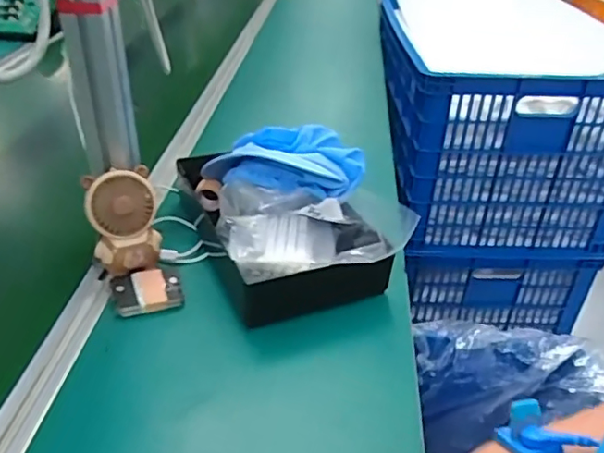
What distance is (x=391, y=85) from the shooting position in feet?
4.099

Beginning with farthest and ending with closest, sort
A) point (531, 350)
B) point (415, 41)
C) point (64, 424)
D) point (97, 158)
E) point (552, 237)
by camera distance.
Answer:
point (415, 41) → point (552, 237) → point (531, 350) → point (97, 158) → point (64, 424)

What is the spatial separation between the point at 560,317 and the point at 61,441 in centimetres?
115.5

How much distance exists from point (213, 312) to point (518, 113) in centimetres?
74.4

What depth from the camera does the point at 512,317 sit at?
4.322 ft

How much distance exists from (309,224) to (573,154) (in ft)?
2.295

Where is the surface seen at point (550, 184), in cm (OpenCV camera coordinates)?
(48.8, -8.3, 112.6)

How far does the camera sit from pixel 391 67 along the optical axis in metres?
1.228

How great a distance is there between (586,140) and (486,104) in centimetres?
21.1

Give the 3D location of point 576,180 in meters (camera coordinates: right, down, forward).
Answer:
(0.535, -0.089, 1.118)

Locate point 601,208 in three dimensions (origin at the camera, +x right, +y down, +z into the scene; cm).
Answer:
(59.8, -3.6, 114.6)

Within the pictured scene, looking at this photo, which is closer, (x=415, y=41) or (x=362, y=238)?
(x=362, y=238)

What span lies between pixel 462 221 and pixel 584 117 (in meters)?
0.294

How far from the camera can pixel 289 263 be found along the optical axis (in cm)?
57.5

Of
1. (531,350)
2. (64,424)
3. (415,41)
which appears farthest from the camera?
(415,41)

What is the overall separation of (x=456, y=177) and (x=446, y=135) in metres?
0.085

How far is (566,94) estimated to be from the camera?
100.5cm

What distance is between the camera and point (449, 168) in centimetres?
109.5

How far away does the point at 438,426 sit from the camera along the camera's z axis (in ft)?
2.453

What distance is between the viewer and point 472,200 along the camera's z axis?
1.150 metres

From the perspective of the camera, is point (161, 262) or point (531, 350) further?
point (531, 350)

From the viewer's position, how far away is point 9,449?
0.424 m

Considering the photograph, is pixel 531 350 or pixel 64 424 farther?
pixel 531 350
